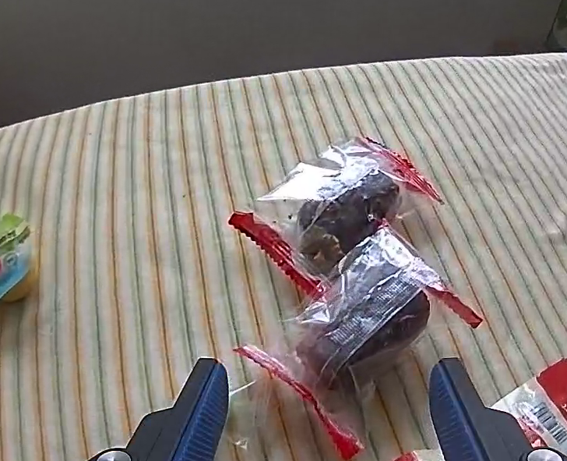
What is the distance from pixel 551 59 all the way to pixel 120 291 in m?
0.346

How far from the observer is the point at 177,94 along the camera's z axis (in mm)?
270

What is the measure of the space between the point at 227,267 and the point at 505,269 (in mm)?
124

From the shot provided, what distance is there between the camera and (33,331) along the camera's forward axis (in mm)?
176

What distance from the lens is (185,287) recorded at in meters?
0.192

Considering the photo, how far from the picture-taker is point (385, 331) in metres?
0.151

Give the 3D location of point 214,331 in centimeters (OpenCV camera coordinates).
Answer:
(-2.7, 3.8, 18.1)

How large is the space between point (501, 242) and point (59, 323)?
200 millimetres

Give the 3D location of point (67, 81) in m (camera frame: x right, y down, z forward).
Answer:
(-0.335, -0.228, 0.661)

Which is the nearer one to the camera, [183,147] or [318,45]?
[183,147]

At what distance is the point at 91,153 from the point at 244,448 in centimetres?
16.8

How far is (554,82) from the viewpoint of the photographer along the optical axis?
304 millimetres

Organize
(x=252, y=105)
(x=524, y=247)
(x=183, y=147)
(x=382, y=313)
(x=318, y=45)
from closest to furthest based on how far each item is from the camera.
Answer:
(x=382, y=313) < (x=524, y=247) < (x=183, y=147) < (x=252, y=105) < (x=318, y=45)

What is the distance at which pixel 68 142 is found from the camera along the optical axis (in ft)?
0.798

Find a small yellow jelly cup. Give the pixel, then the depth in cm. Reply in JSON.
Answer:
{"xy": [5, 262], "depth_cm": 17.4}

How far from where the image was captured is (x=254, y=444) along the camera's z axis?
15.4 centimetres

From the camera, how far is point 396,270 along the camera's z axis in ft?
0.532

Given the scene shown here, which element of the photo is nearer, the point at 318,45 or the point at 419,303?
the point at 419,303
